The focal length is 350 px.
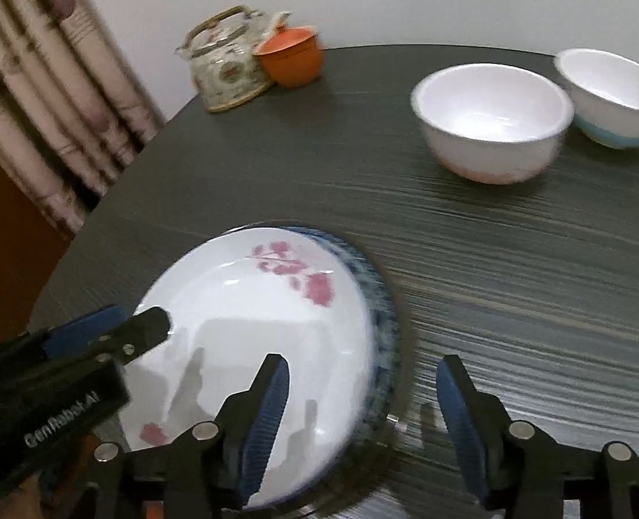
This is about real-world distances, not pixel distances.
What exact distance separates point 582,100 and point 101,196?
0.975 m

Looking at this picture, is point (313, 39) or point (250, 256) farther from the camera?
point (313, 39)

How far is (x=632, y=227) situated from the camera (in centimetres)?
17.0

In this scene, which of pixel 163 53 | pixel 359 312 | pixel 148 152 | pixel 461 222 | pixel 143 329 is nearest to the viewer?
pixel 143 329

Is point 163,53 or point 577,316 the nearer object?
point 577,316

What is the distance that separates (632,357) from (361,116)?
12.30 inches

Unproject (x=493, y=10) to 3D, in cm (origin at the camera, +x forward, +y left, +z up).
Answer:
(31.5, -20.2, 31.2)

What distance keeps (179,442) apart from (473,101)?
28.7cm

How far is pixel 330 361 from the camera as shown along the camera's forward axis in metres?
0.180

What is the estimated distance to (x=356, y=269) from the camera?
199 mm

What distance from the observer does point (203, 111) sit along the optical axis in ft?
1.618

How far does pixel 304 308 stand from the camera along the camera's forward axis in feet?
0.670

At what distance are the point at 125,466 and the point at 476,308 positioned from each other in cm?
18.3

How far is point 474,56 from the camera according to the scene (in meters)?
0.356

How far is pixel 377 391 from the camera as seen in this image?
15.7 centimetres

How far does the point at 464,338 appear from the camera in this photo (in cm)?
17.7

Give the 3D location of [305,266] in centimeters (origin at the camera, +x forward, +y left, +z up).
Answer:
(20.7, 0.8, -0.4)

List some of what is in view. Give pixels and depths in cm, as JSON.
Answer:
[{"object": "blue-rimmed plate", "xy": [383, 319], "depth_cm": 17.8}]
